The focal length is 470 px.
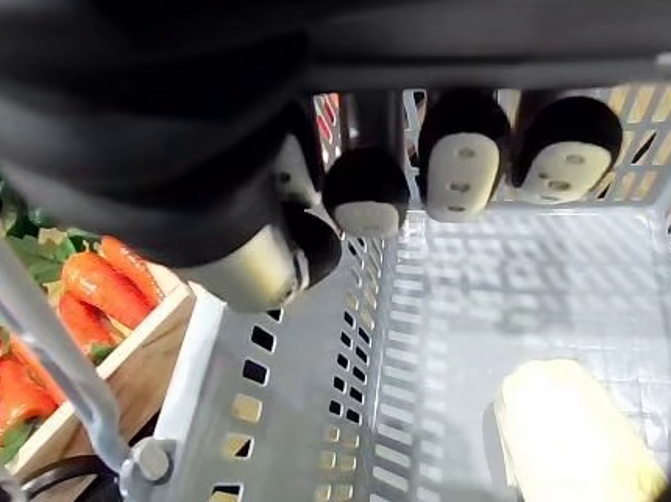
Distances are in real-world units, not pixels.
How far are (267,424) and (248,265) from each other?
147mm

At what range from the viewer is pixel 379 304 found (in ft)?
1.169

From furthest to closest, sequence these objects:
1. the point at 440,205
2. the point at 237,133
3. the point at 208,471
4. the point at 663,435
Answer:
the point at 663,435, the point at 208,471, the point at 440,205, the point at 237,133

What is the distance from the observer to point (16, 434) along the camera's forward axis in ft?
1.373

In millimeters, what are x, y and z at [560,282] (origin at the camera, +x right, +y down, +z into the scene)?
(170, 24, 346)

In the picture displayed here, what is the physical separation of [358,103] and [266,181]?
0.104 ft

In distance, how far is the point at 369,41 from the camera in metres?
0.063

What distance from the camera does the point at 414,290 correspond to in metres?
0.368

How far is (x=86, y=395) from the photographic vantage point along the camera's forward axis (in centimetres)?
14.5

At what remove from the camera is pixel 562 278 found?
13.68 inches

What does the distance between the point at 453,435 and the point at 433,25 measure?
1.022 feet

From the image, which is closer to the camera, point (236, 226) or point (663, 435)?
point (236, 226)

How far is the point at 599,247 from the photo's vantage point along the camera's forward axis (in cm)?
34.8

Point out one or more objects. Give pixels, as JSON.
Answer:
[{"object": "pale yellow vegetable", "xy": [567, 457]}]

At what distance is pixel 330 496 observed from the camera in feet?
0.918

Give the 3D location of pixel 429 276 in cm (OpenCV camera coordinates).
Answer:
(7.6, 2.1, 37.2)

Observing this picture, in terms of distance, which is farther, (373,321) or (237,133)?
(373,321)

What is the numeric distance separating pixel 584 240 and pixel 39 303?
1.153 feet
